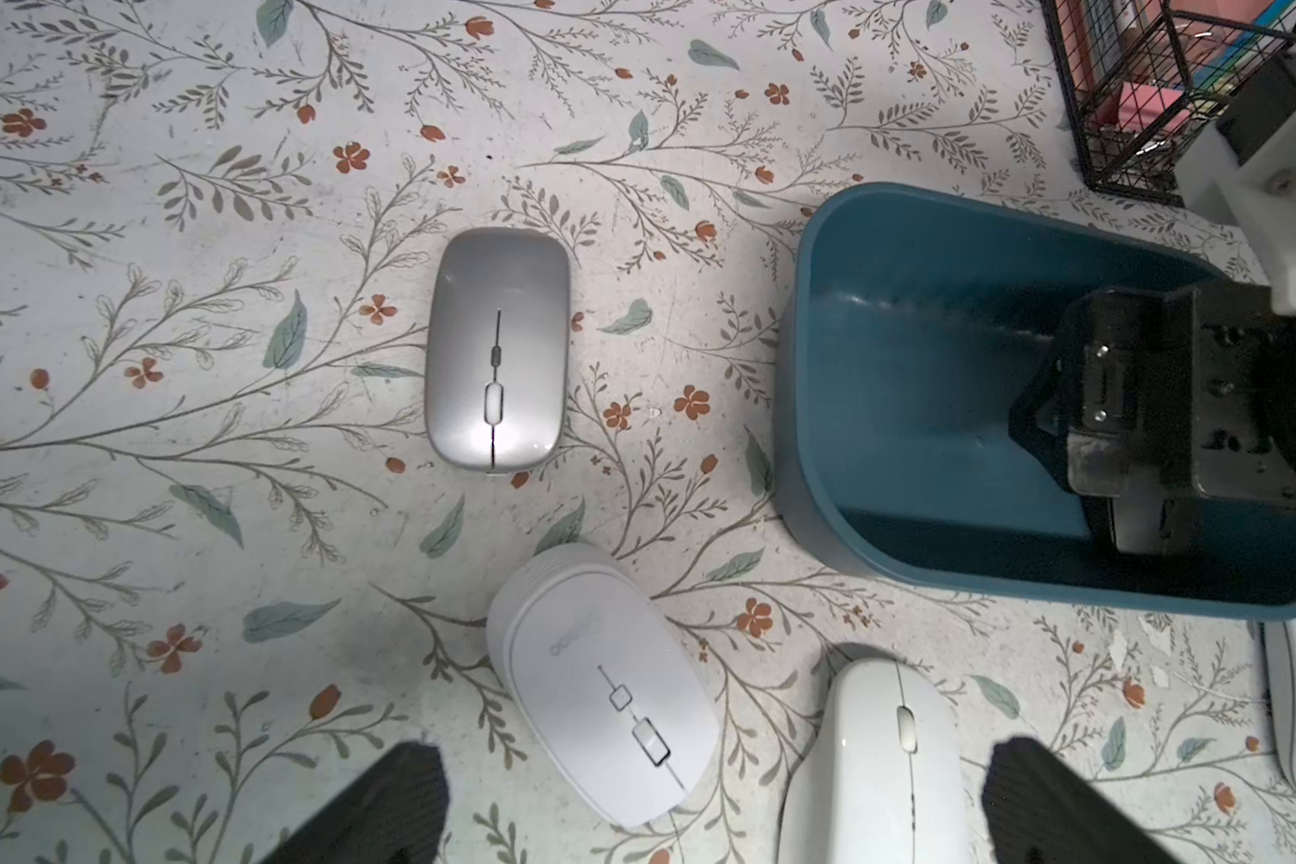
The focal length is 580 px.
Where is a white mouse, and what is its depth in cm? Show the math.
Location: (591, 661)
Edge pixels: (523, 566), (682, 798)
Size in pixels = √((682 - 523)² + (798 - 566)²) = 281 px
Physical size ≈ 9.7 cm
Depth = focal length · physical size / size in pixels = 580 · 9.7 / 281 = 20.0 cm
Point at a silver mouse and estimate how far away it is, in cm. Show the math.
Location: (499, 325)
Edge pixels: (491, 472), (502, 229)
Size in pixels = √((502 - 491)² + (472 - 229)²) = 243 px
Physical size ≈ 10.3 cm
Depth = focal length · physical size / size in pixels = 580 · 10.3 / 243 = 24.6 cm
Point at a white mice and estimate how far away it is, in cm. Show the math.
Location: (872, 843)
Edge pixels: (784, 808), (964, 808)
Size in pixels = 964 - 784 = 180 px
Physical size ≈ 6.6 cm
Depth = focal length · physical size / size in pixels = 580 · 6.6 / 180 = 21.3 cm
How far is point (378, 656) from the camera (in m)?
0.22
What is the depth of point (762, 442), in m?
0.28
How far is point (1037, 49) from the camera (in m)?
0.41
